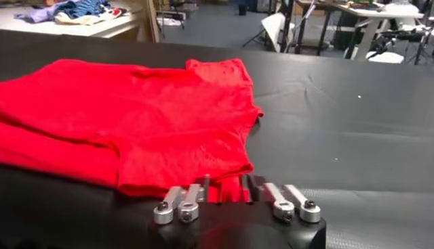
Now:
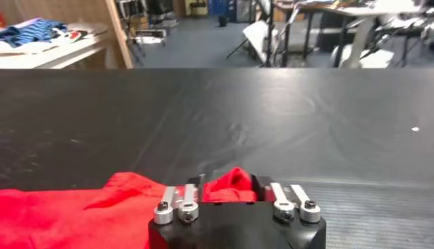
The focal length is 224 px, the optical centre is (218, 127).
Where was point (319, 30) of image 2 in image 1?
[336, 28]
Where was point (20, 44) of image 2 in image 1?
[76, 16]
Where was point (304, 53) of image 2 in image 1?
[318, 49]
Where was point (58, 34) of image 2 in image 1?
[104, 10]
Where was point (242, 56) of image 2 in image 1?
[258, 46]
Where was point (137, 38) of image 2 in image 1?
[158, 19]
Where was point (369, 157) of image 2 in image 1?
[322, 106]
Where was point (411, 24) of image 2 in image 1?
[413, 29]
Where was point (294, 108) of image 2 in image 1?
[285, 78]
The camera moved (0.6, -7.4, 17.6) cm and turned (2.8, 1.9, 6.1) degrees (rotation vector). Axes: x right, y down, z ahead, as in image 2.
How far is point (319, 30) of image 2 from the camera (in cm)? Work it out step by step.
In image 1: (336, 28)
Lens distortion: small
Corrected for the turn = (336, 28) rotated by (-2.8, -1.9, -6.1) degrees = (314, 31)
Parallax in x = 314 − 319 = -5 px, too small to triangulate
Depth by eye ≈ 336.3 cm
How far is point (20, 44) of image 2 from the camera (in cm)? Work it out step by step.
In image 1: (76, 16)
Lens distortion: small
Corrected for the turn = (76, 16) rotated by (-2.8, -1.9, -6.1) degrees = (58, 43)
Parallax in x = 58 − 20 = 38 px
Pixels from centre = 58 − 218 = -160 px
Depth = (focal length × move right − pixels from centre × move ahead) ÷ parallax = (224 × 0.6 − (-160) × 17.6) ÷ 38 = (134.4 − (-2816)) ÷ 38 = 2950.4 ÷ 38 = 77.6 cm
